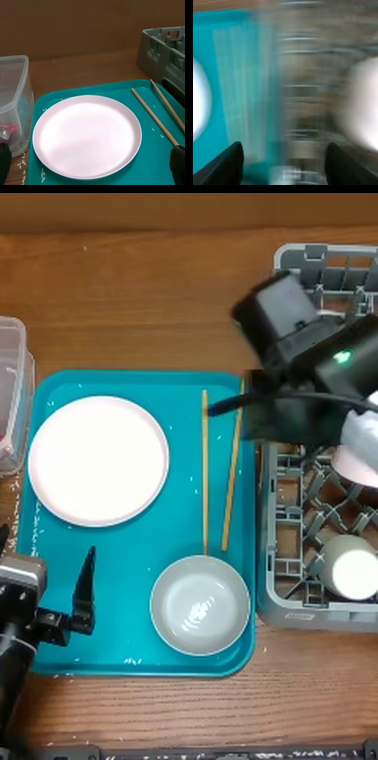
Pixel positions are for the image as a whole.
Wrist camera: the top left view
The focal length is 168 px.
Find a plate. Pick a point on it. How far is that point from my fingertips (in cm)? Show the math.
Where the fingertips would meet: at (89, 152), depth ≈ 9.5 cm
Plate: at (87, 134), depth ≈ 30.0 cm
Ahead = object depth - fingertip depth = 30.0 - 9.5 = 20.5 cm
Right of the fingertips ≈ -0.7 cm
Down from the fingertips ≈ 4.2 cm
Total distance = √(ahead² + right² + down²) = √(20.5² + (-0.7)² + 4.2²) = 20.9 cm
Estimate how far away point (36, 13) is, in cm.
50.4
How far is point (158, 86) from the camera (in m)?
0.404
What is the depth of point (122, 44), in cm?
63.1
